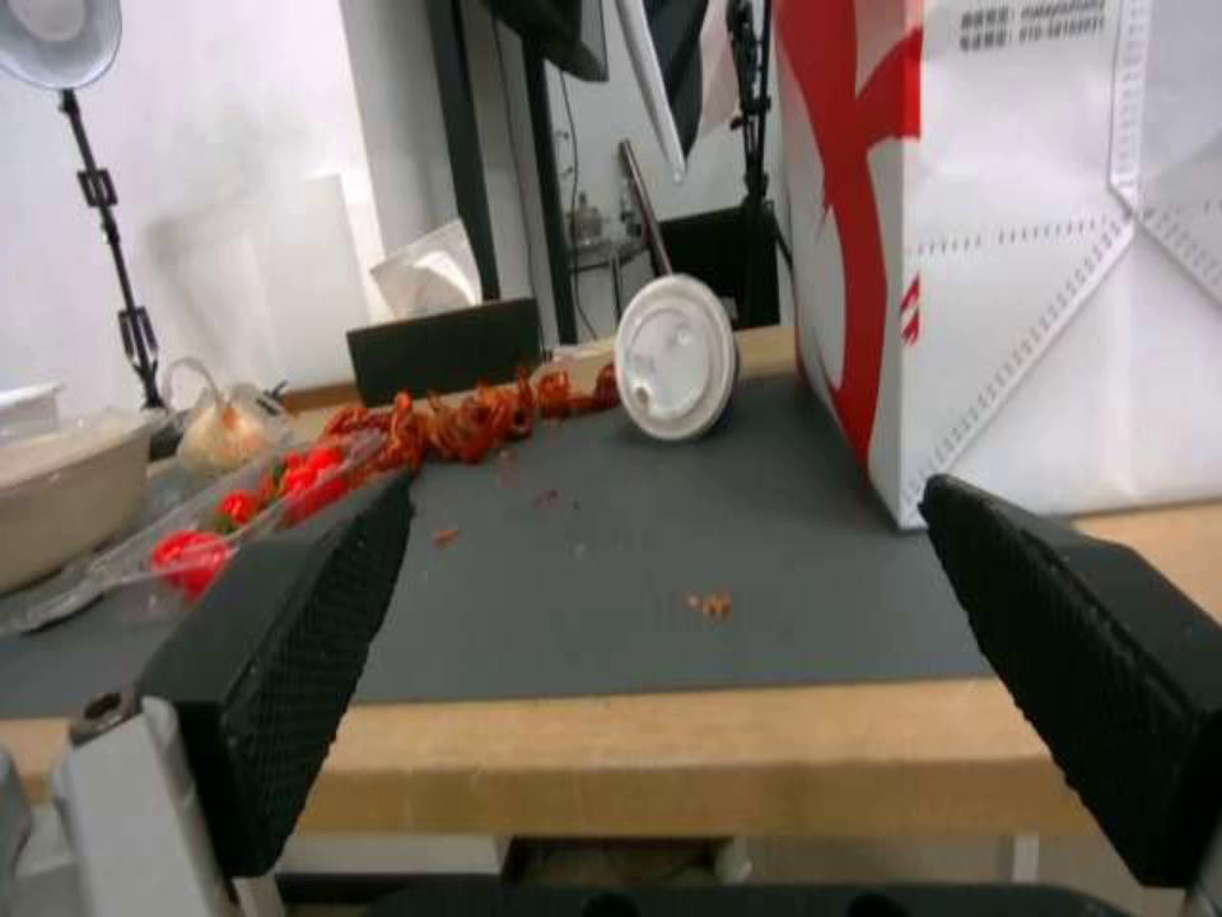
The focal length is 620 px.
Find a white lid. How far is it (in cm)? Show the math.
Pixel: (676, 354)
Edges: (615, 357), (736, 357)
Size in pixels = 736 − 615 = 121 px
Physical size ≈ 9.0 cm
Depth = focal length × physical size ÷ size in pixels = 620 × 9.0 ÷ 121 = 46.1 cm
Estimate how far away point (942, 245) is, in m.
0.26
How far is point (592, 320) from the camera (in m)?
1.88
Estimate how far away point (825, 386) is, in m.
0.40
